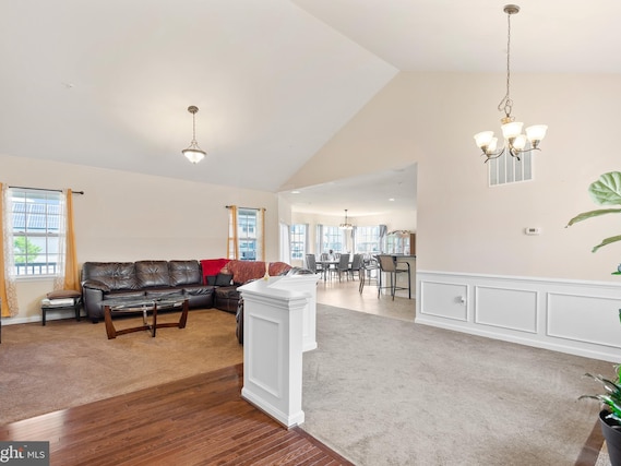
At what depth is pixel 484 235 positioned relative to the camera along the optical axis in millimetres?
4371

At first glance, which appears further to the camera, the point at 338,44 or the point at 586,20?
the point at 338,44

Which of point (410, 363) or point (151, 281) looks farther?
point (151, 281)

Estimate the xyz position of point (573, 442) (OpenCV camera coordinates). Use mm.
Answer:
(1685, 1340, 2044)

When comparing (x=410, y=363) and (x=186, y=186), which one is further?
(x=186, y=186)

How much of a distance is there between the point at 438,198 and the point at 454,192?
0.26 m

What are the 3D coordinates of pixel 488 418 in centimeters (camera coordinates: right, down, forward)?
(129, 134, 234)

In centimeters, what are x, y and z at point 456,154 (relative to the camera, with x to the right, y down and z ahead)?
(210, -112, 464)

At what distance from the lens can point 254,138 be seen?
20.3ft

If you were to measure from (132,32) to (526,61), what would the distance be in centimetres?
440

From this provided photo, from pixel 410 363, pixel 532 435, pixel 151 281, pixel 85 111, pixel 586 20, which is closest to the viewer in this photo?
pixel 532 435

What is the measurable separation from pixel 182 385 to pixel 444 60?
464cm

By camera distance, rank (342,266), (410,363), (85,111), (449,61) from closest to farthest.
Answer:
(410,363), (449,61), (85,111), (342,266)

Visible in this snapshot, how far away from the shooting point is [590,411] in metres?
2.39

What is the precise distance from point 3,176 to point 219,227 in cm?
362

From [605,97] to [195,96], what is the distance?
16.7 ft

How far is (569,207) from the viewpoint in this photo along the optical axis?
12.0ft

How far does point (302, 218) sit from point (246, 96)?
8.02 metres

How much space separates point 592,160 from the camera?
3.54m

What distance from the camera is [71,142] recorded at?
5.32m

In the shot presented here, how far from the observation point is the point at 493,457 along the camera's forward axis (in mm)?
1914

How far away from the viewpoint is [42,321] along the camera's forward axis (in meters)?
5.33

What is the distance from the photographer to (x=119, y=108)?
4.85m
